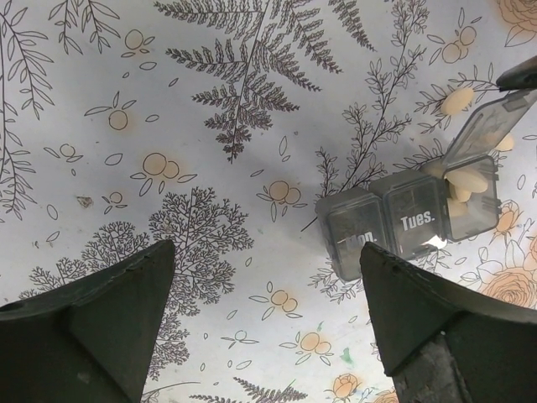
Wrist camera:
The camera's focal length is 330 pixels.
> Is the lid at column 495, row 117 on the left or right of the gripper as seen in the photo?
right
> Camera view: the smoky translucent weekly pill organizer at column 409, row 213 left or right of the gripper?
right
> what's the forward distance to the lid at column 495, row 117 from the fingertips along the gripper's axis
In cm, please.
2.3
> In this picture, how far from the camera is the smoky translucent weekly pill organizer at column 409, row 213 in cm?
15.1
